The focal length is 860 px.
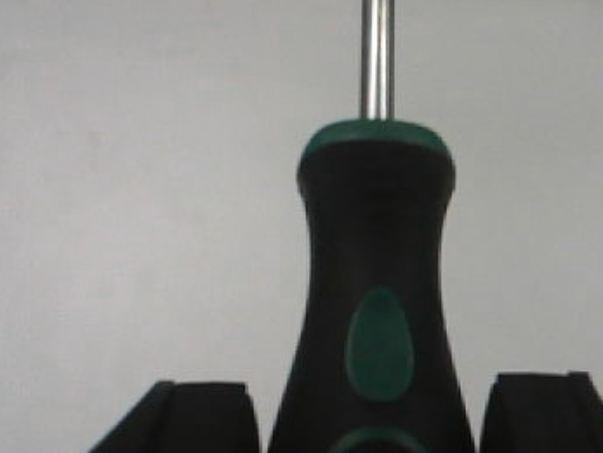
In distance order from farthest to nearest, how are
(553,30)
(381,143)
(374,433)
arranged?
1. (553,30)
2. (381,143)
3. (374,433)

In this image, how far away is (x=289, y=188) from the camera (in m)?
0.447

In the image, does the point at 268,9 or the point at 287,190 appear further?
the point at 268,9

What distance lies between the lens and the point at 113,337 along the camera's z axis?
408 millimetres

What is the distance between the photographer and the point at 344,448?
0.312ft

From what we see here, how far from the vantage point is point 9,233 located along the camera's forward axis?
1.440 feet

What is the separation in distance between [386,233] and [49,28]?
44.1 centimetres

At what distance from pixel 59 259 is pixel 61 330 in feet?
0.126

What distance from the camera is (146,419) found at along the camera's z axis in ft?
0.328

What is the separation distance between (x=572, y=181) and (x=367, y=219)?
14.02 inches

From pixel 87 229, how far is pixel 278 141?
10.8 centimetres

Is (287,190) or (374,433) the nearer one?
(374,433)

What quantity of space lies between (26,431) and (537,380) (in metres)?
0.330

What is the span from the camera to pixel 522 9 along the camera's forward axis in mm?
503

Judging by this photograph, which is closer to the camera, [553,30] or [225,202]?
[225,202]

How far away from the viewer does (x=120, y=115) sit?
1.556 ft

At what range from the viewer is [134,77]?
488 millimetres

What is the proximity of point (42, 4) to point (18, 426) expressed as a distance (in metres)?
0.254

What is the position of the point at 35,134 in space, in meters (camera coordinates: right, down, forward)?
(-0.140, -0.049, 0.470)

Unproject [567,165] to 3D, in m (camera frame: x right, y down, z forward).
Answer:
(0.141, -0.032, 0.446)

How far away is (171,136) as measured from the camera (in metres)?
0.466

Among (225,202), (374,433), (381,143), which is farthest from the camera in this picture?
(225,202)

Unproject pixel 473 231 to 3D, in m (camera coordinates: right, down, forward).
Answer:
(0.087, 0.003, 0.429)
